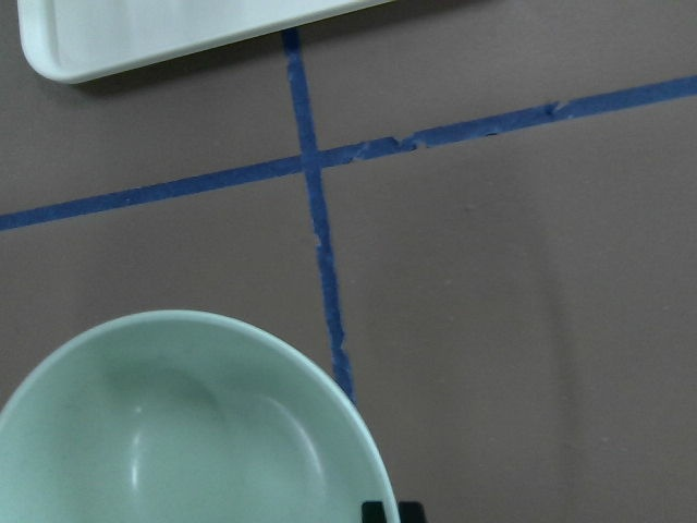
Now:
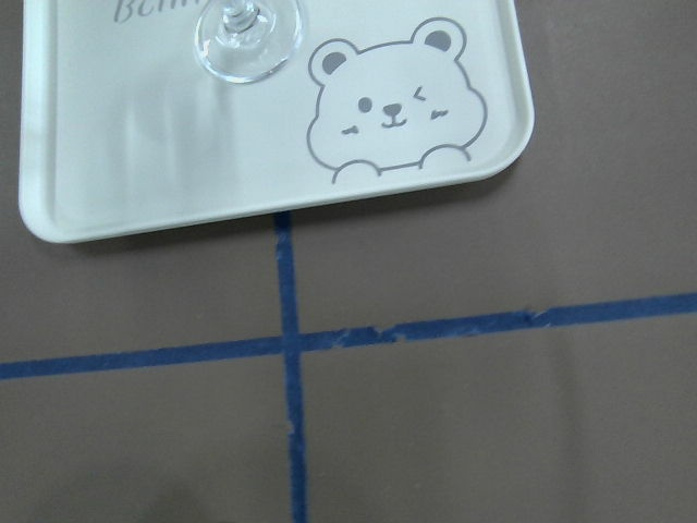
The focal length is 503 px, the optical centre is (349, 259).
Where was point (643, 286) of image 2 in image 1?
[666, 68]
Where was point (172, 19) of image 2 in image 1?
out of view
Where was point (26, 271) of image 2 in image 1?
[37, 119]
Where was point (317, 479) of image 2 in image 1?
[346, 287]
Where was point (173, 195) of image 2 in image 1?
[178, 23]
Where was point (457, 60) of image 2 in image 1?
out of view
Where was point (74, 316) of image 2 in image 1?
[90, 157]
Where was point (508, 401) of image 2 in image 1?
[531, 195]
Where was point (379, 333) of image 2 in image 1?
[399, 142]
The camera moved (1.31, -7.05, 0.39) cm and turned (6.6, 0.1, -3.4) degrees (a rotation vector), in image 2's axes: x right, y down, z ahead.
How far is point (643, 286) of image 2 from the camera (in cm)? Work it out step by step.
Match in image 1: (666, 68)
Lens distortion: small
Without the rotation = (666, 68) rotated by (-6.6, -0.1, 3.4) degrees = (663, 150)
Parallax in y = 150 - 286 = -136 px
Pixels from centre = 150 - 259 = -109 px
Depth = (focal length · move down - pixels from centre · move ahead) / parallax = (503 · (-7.05) - (-109) · 0.39) / (-136) = (-3546.15 - (-42.51)) / (-136) = -3503.64 / (-136) = 25.8 cm
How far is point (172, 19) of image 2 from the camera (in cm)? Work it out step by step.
Match in image 1: out of view, so can't triangulate
Estimated depth ≈ 33.0 cm
